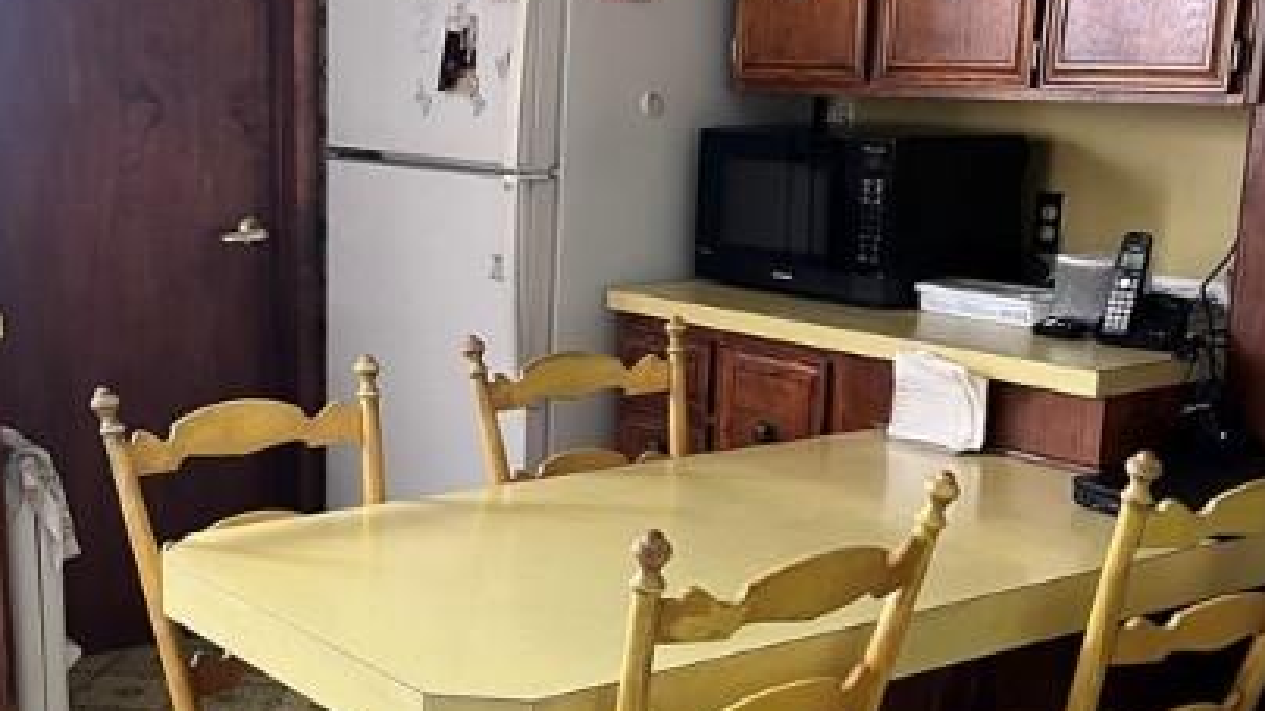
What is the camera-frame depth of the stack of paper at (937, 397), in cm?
303.1
